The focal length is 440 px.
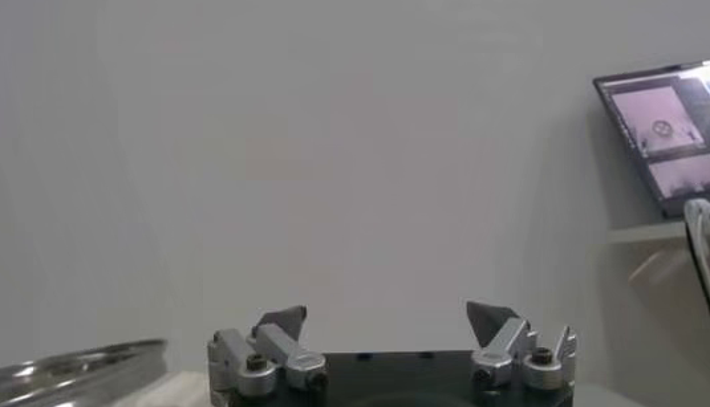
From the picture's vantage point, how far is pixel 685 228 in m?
0.468

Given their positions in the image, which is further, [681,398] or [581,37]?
[581,37]

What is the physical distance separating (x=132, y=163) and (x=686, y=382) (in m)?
0.851

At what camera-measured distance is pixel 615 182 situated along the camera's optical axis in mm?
670

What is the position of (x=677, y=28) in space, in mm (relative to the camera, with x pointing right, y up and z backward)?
(552, 299, -726)

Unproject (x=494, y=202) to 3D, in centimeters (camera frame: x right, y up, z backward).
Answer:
(21.2, 0.2, -65.5)

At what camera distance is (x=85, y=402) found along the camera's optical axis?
0.819 ft

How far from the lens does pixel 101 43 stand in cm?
65.8

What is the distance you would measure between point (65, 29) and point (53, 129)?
0.146 metres

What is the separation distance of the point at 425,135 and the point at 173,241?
1.313 feet

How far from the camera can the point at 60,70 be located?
65.3 centimetres

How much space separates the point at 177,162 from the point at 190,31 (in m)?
0.197

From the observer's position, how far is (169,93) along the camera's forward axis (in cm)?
65.4

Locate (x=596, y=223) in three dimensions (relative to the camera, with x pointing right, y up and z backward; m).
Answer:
(0.375, -0.031, -0.657)

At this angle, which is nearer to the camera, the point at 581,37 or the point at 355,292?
the point at 355,292

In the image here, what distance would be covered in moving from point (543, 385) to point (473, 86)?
1.979ft

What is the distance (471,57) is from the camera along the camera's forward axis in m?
0.689

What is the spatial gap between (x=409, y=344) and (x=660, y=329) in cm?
37.5

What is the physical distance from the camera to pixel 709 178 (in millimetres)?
591

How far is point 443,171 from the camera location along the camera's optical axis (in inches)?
25.92
